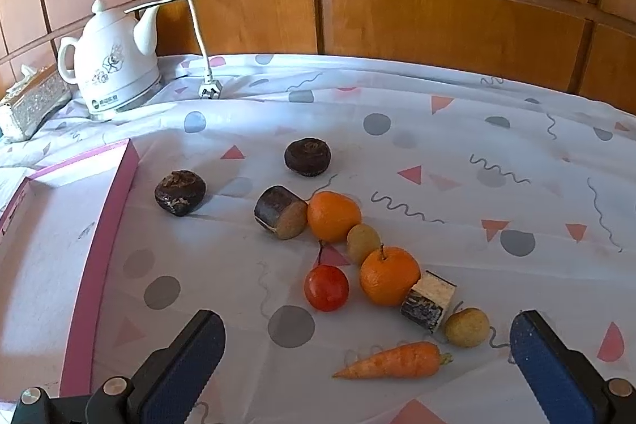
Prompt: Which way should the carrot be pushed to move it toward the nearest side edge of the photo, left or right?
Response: right

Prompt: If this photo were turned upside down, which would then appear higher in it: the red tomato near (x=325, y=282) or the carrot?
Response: the carrot

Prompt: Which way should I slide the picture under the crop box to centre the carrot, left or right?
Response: left

